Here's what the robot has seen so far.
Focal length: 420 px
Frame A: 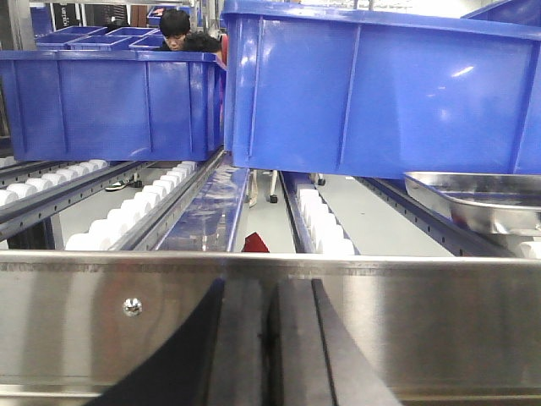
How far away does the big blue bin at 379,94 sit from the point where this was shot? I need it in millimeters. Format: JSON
{"result_mm": 448}
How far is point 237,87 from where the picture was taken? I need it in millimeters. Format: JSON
{"result_mm": 445}
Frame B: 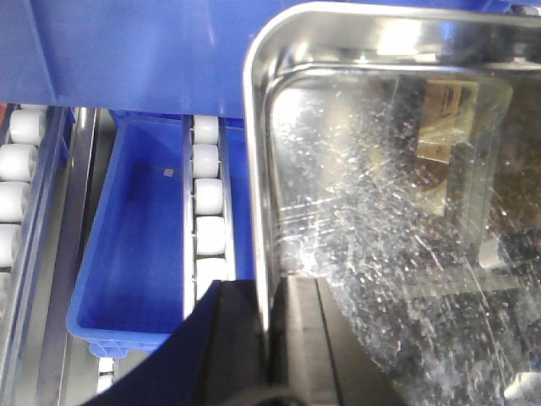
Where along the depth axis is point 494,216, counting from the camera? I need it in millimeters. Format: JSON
{"result_mm": 163}
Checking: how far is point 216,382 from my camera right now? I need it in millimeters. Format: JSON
{"result_mm": 76}
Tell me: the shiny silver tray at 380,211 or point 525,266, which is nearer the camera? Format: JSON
{"result": "shiny silver tray at 380,211"}
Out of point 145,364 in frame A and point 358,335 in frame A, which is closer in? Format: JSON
{"result": "point 145,364 in frame A"}
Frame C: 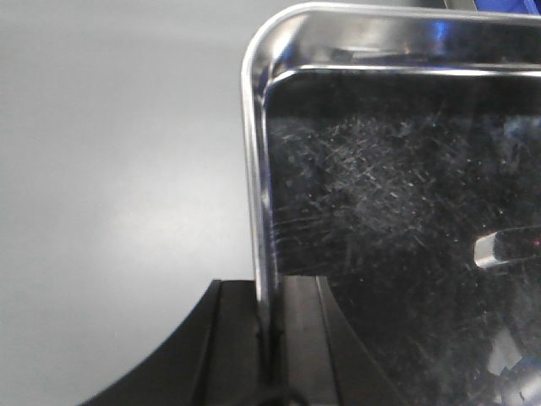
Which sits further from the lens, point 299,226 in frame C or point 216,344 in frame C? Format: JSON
{"result": "point 299,226 in frame C"}
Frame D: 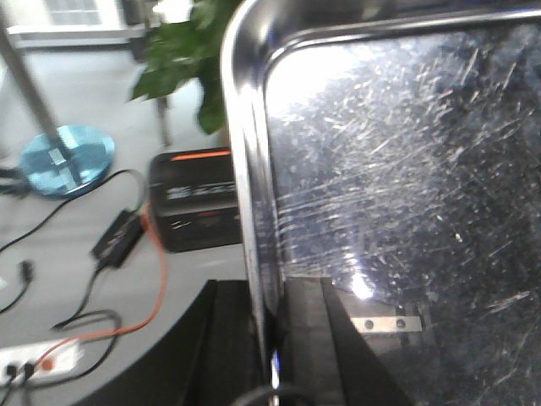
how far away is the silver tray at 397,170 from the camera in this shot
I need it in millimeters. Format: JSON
{"result_mm": 168}
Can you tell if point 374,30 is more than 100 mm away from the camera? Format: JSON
{"result": true}
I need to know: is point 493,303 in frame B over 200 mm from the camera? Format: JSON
{"result": false}
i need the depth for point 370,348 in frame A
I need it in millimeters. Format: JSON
{"result_mm": 209}
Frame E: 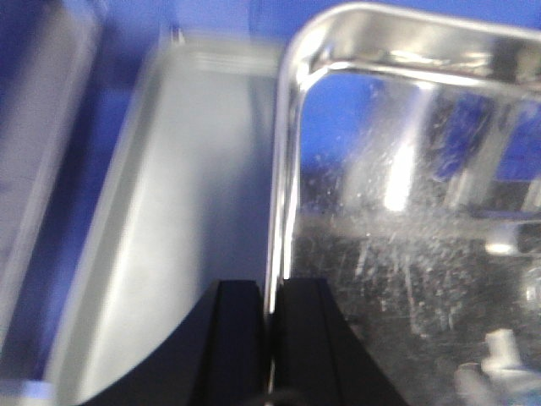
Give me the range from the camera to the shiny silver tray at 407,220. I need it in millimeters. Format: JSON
{"result_mm": 167}
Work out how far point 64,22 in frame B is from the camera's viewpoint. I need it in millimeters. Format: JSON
{"result_mm": 298}
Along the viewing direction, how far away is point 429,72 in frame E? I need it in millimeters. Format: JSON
{"result_mm": 155}
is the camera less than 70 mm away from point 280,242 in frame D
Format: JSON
{"result": false}
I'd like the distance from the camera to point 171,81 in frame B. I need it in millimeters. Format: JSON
{"result_mm": 354}
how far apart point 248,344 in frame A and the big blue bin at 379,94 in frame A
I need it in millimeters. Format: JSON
{"result_mm": 411}
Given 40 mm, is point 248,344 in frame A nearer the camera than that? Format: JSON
{"result": false}
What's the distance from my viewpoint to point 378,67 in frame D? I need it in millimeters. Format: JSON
{"result_mm": 182}
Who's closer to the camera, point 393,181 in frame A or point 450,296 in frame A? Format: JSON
{"result": "point 450,296 in frame A"}
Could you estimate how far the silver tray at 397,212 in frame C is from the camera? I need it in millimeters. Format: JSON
{"result_mm": 157}
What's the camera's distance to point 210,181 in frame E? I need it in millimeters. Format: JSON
{"result_mm": 263}
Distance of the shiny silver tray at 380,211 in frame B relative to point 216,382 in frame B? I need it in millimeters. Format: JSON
{"result_mm": 87}
